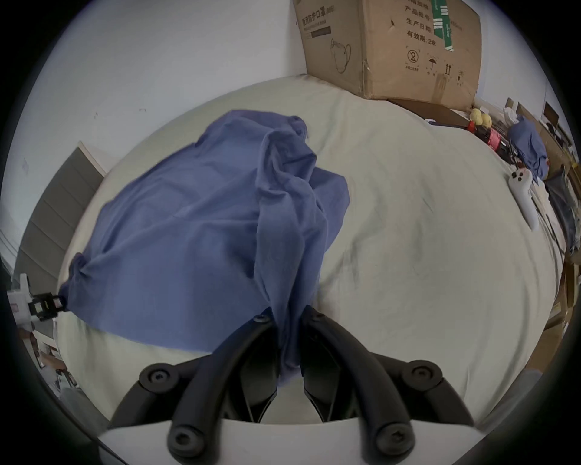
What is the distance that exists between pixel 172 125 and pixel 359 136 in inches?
32.80

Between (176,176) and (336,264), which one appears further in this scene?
(176,176)

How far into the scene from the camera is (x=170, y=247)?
0.17m

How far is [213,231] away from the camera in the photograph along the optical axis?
0.16 meters

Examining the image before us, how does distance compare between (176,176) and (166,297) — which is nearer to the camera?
(166,297)

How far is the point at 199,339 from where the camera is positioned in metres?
0.12

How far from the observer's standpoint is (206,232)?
0.17m

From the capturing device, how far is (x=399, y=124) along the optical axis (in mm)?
231

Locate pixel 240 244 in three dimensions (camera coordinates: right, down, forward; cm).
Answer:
(-4.6, 1.0, 15.3)

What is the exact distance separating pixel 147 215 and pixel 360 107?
0.45 meters

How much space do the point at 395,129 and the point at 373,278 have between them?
0.855ft

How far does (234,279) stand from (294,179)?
103 mm

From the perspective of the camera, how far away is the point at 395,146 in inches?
7.78

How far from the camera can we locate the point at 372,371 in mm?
43

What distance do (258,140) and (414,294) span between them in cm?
25.6

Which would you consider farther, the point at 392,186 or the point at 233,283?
the point at 392,186

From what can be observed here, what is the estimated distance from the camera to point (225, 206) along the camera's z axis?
18.2 cm

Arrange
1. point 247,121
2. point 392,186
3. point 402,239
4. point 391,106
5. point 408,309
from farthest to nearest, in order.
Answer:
point 391,106 → point 247,121 → point 392,186 → point 402,239 → point 408,309

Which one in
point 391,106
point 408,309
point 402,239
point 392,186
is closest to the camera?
point 408,309

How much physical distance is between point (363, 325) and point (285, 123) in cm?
28.0

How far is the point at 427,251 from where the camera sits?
120 millimetres

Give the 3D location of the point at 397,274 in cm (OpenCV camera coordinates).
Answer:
(8.4, 3.3, 11.7)

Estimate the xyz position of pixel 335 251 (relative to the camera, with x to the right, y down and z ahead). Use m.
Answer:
(0.037, 0.015, 0.138)
